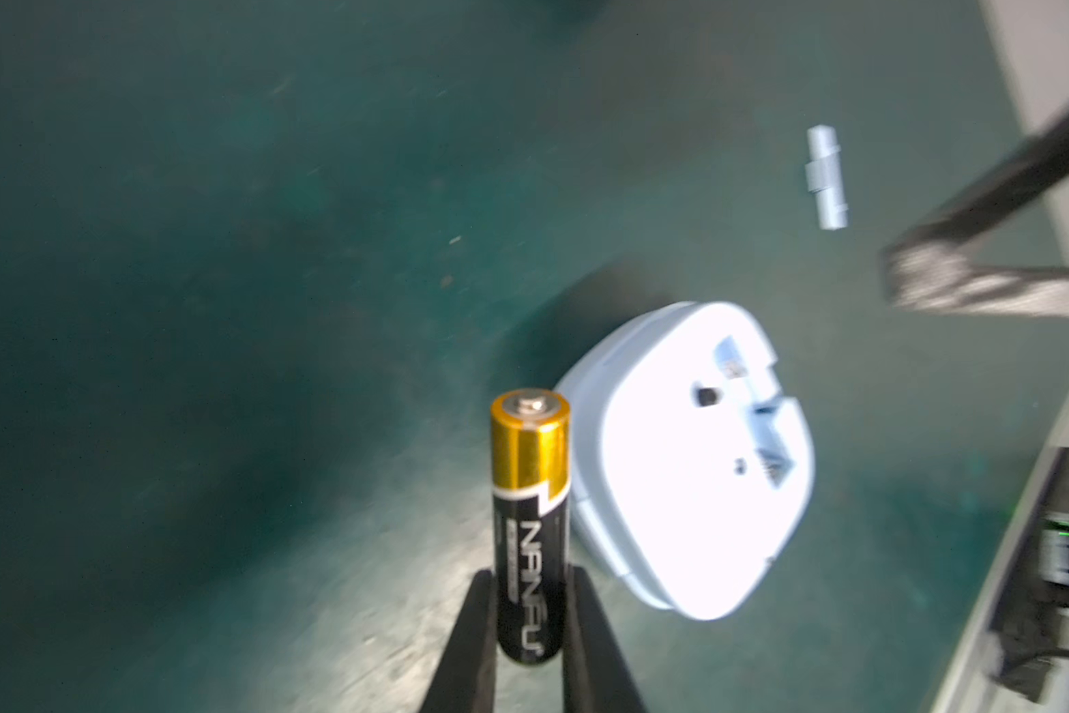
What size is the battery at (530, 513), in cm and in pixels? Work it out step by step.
Real size ≈ 5.0 cm
Edges: (530, 389), (530, 664)
Size in pixels = 664 − 389 = 275 px
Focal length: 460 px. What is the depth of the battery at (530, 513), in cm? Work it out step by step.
Distance from the camera = focal length × real size ÷ size in pixels = 460 × 5.0 ÷ 275 = 8.4 cm
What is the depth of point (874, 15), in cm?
31.7
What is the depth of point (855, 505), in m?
0.252
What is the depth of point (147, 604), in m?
0.113
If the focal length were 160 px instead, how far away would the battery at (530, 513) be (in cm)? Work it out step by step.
Distance from the camera = focal length × real size ÷ size in pixels = 160 × 5.0 ÷ 275 = 2.9 cm
